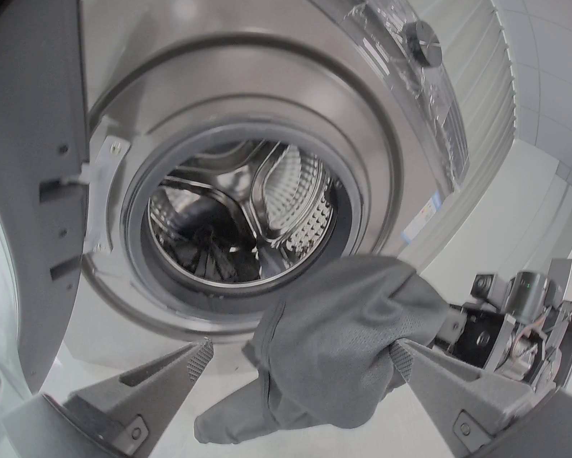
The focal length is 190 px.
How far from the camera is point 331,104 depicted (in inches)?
6.61

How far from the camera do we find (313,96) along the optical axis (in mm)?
159

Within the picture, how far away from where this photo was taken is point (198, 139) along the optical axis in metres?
0.145

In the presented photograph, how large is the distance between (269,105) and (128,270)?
24.3 cm

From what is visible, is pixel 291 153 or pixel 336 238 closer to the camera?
pixel 336 238

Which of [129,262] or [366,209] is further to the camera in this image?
[366,209]

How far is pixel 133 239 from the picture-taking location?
170 millimetres

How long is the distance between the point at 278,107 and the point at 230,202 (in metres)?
0.363

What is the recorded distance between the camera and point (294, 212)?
0.587 metres

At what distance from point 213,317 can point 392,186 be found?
35.2cm

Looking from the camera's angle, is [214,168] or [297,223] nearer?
[214,168]

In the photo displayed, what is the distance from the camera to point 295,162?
50.1 centimetres

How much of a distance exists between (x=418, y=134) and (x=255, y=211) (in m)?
0.430

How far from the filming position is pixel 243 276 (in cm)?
45.9

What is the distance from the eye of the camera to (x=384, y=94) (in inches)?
6.34

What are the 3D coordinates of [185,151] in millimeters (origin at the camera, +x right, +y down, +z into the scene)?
(-86, -68, 147)

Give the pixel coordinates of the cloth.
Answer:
[340, 338]

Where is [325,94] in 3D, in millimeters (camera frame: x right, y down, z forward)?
(37, -133, 160)
